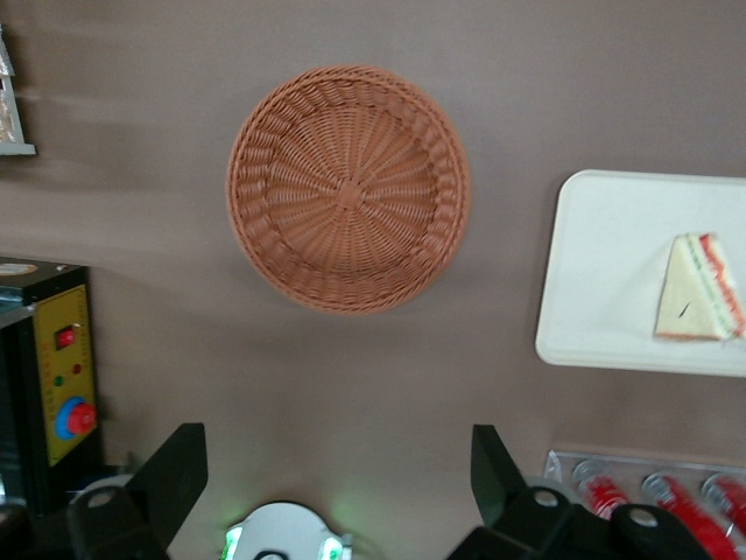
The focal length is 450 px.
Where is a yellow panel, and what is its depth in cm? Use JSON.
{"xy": [57, 384], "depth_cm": 59.3}
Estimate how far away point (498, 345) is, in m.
0.645
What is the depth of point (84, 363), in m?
0.645
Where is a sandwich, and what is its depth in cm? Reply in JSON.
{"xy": [697, 306], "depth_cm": 58.4}
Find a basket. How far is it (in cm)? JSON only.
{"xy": [350, 190], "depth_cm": 57.9}
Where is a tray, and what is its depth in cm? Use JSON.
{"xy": [599, 273], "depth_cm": 60.9}
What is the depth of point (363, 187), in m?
0.577
